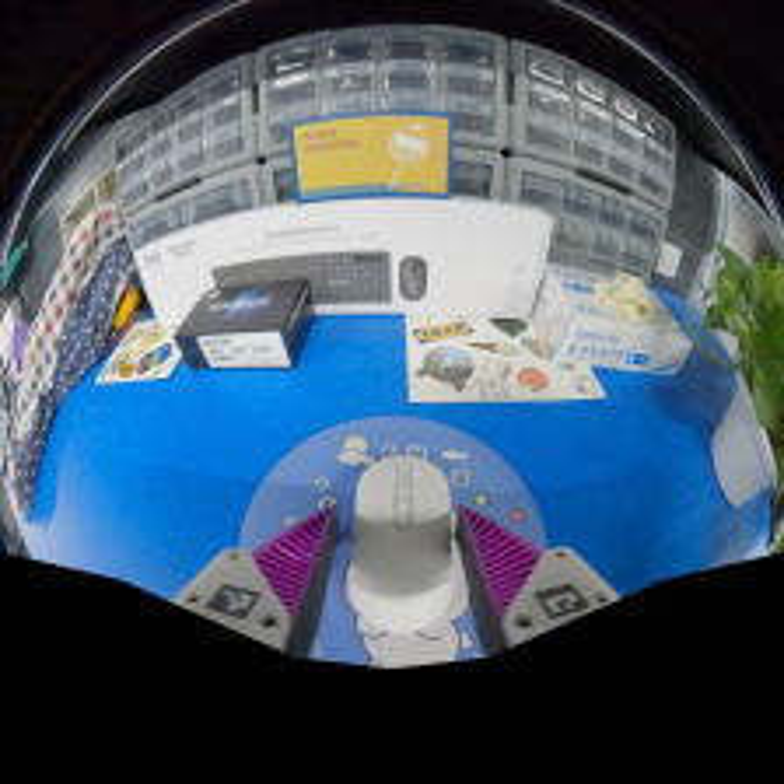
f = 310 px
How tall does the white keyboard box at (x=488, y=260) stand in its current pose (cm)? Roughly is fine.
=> I'd say 13 cm.
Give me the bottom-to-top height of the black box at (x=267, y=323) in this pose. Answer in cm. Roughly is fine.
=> Its top is 5 cm up.
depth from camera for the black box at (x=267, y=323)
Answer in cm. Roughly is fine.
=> It's 27 cm away.
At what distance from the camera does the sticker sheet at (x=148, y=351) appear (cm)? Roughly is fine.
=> 33 cm.
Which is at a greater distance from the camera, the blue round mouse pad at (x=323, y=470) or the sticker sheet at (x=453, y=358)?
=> The sticker sheet is the farther one.
